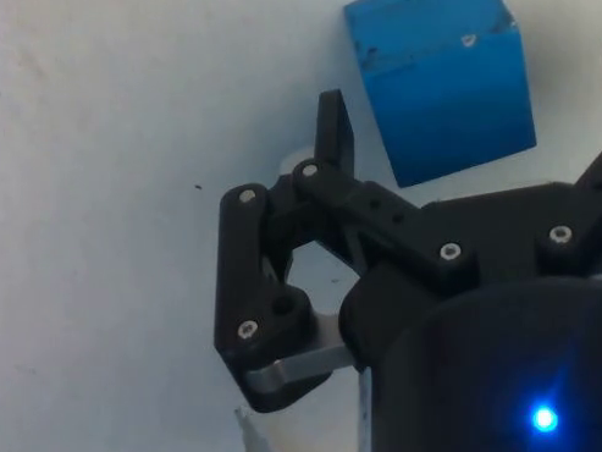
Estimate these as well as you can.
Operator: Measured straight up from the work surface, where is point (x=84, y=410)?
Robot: 0.0 cm.
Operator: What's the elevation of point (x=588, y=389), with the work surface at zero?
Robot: 18.3 cm.
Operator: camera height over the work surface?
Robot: 24.0 cm.
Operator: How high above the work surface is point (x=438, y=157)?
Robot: 5.0 cm.
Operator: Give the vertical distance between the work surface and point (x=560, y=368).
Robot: 17.9 cm.
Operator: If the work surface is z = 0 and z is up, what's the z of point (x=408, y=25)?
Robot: 2.8 cm.
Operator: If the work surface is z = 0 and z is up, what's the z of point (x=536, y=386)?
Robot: 18.1 cm.
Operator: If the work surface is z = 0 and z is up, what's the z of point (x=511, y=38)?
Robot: 4.9 cm.
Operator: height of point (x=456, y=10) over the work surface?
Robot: 2.9 cm.
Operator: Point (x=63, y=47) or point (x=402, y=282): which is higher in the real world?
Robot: Point (x=402, y=282).
